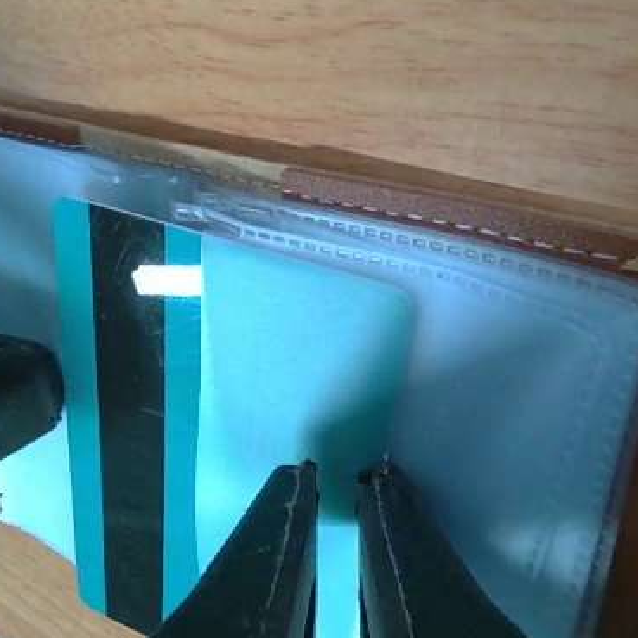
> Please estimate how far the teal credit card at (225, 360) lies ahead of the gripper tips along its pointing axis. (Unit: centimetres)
1.4 cm
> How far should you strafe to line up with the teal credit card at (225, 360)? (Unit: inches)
0.7 in left
